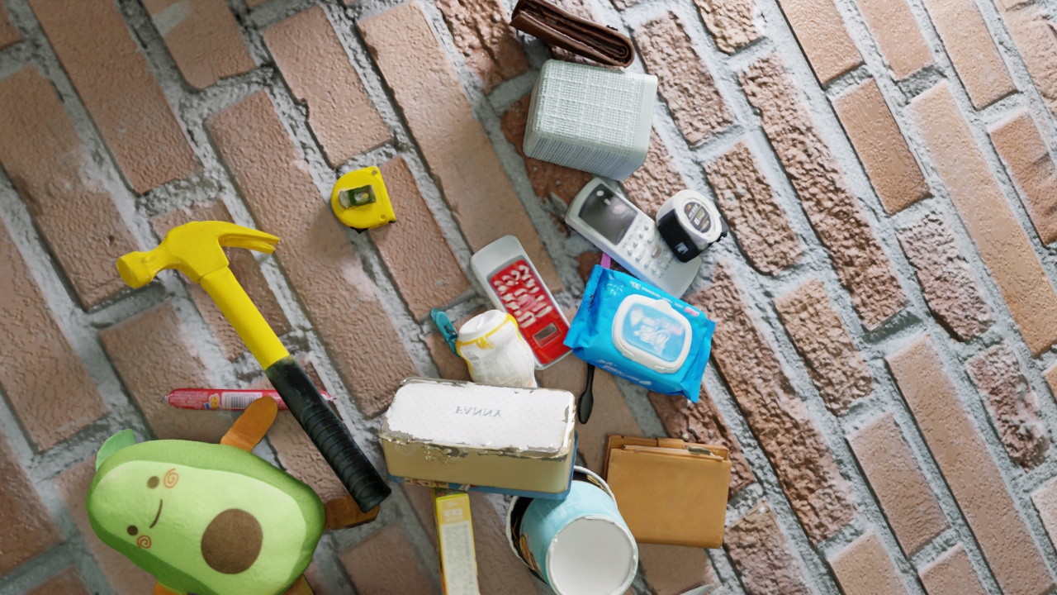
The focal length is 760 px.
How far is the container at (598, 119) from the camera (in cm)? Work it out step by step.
Endpoints: (529, 108), (651, 130)
Actual size ≈ 12.3 cm
Size in pixels = √((651 - 529)² + (130 - 108)²) = 124 px
Depth = focal length × actual size / size in pixels = 760 × 12.3 / 124 = 75.4 cm
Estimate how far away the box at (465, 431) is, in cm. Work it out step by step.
Endpoints: (379, 428), (576, 446)
Actual size ≈ 17.8 cm
Size in pixels = √((576 - 379)² + (446 - 428)²) = 198 px
Depth = focal length × actual size / size in pixels = 760 × 17.8 / 198 = 68.3 cm
